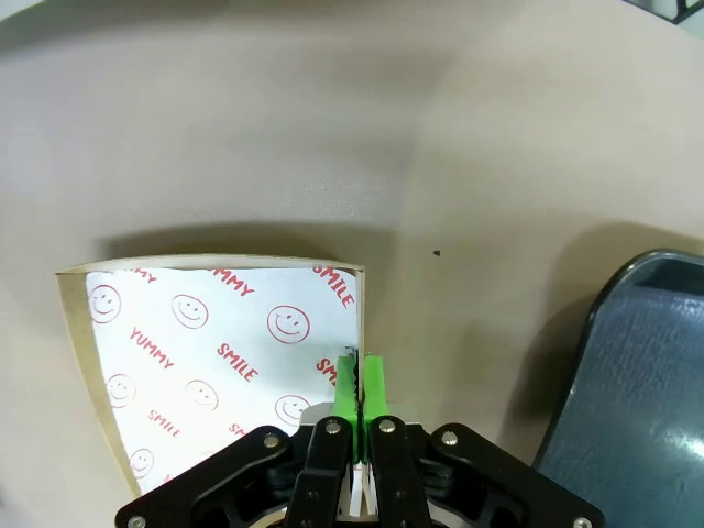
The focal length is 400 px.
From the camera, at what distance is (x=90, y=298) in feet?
0.50

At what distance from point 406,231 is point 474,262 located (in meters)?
0.03

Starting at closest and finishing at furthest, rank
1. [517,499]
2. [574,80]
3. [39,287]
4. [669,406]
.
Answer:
1. [517,499]
2. [574,80]
3. [669,406]
4. [39,287]

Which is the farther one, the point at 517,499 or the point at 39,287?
the point at 39,287

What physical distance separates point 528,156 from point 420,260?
57mm

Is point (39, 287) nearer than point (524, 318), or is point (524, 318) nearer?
point (524, 318)

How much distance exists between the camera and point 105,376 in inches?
6.45

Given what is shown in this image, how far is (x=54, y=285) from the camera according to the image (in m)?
0.17

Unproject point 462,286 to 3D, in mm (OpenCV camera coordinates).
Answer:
(42, 5, 149)

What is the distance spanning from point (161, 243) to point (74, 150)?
6.8cm

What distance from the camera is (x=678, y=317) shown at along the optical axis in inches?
5.43

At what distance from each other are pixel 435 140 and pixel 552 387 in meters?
0.12

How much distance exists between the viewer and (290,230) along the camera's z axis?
5.91 inches

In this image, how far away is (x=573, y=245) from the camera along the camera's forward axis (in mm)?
140

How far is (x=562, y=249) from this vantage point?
14.1 centimetres

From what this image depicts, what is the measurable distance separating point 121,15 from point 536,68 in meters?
0.18

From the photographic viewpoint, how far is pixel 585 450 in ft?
0.52

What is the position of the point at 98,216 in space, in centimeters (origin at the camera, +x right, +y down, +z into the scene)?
(-11.8, -2.6, 15.8)

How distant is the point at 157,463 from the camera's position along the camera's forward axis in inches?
7.12

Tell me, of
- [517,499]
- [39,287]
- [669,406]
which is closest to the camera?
[517,499]

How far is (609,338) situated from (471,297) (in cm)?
6.6

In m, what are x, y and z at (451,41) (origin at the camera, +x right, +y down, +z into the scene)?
(0.036, -0.084, 0.125)

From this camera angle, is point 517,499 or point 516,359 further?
point 516,359
